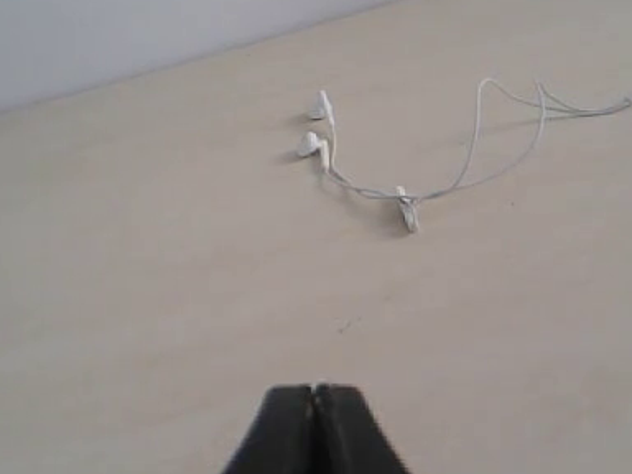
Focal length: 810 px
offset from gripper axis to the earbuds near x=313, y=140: left 0.2 cm and down 5.5 cm
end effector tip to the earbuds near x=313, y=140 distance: 39.7 cm
